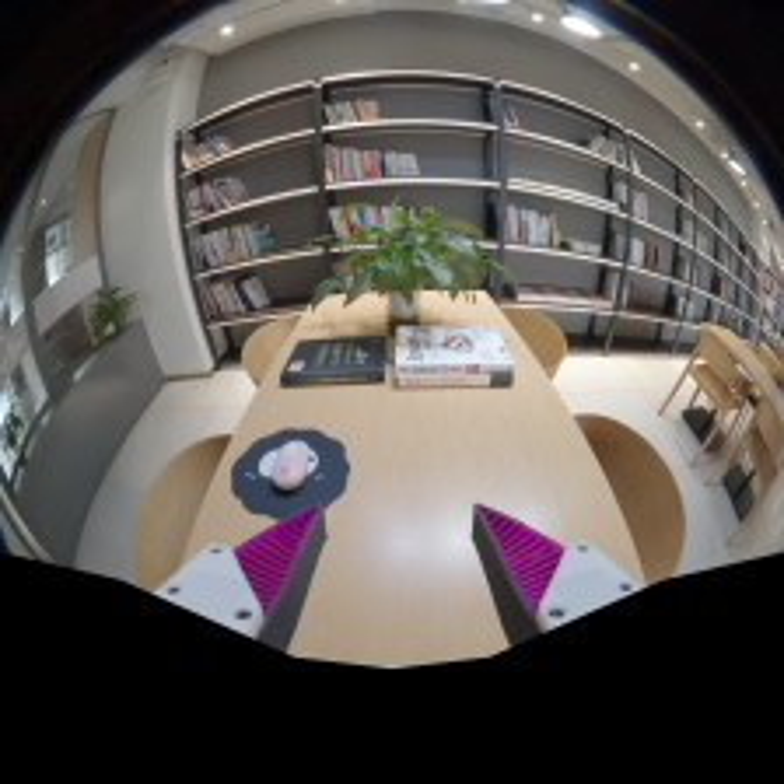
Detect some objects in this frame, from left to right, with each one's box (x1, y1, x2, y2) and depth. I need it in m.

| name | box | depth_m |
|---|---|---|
| wooden chair | [133, 438, 231, 592] | 0.477 |
| wooden table | [186, 294, 644, 665] | 0.340 |
| dark round mouse pad | [231, 430, 350, 522] | 0.498 |
| wooden chair | [242, 318, 298, 385] | 1.017 |
| white book | [242, 276, 270, 308] | 2.072 |
| pink computer mouse | [270, 441, 308, 490] | 0.468 |
| black book | [280, 336, 385, 385] | 0.724 |
| green potted plant | [312, 203, 514, 326] | 0.730 |
| white book | [396, 326, 514, 374] | 0.709 |
| white book | [396, 371, 514, 388] | 0.654 |
| white book | [399, 154, 420, 175] | 1.582 |
| wooden chair | [500, 308, 567, 378] | 0.977 |

